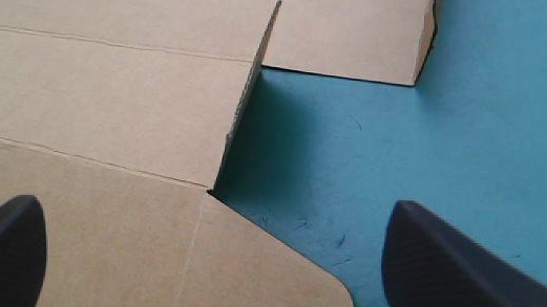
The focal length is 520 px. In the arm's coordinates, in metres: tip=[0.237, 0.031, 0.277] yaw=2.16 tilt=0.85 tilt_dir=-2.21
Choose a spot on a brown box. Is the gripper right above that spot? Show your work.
Brown box: at (138, 81)
Spot straight below the gripper: (334, 295)
Gap right in the image ≈ -0.135 m
Gap up in the image ≈ 0.153 m
Image right, in the arm's axes = (cos(yaw), sin(yaw)) = (cos(2.16), sin(2.16)) = (-0.556, 0.831)
Image up, in the arm's axes = (-sin(yaw), cos(yaw)) = (-0.831, -0.556)
Move = gap right * image right + gap up * image up = -0.135 * (-0.556, 0.831) + 0.153 * (-0.831, -0.556) = (-0.052, -0.197) m
Goal = tip + move = (0.237, 0.031) + (-0.052, -0.197) = (0.185, -0.166) m
Length of the move = sqrt((-0.052)^2 + (-0.197)^2) = 0.204 m
Lined up (within 0.02 m)? 0.204 >= 0.02, so no
